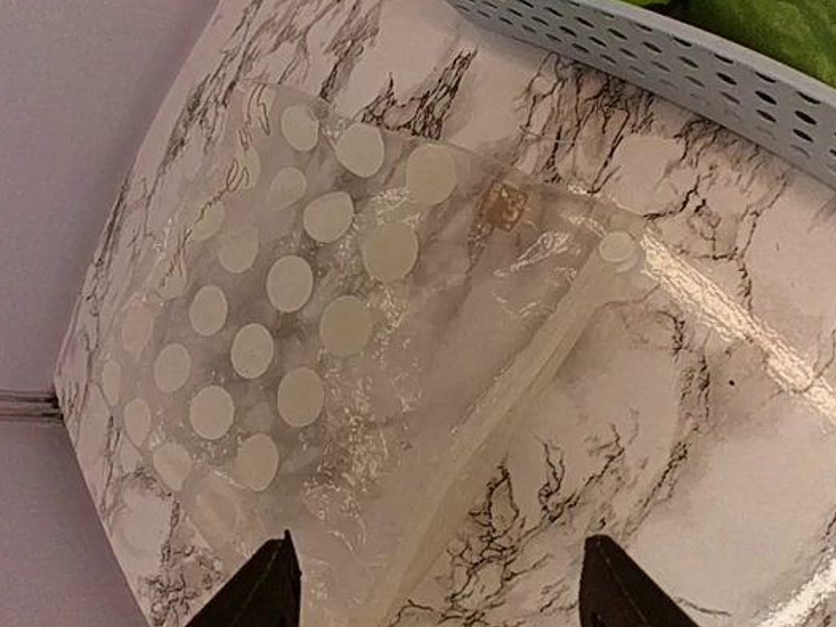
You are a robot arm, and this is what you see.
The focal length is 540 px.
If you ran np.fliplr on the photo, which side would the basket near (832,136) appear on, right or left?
Left.
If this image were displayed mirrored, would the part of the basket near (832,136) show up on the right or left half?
Left.
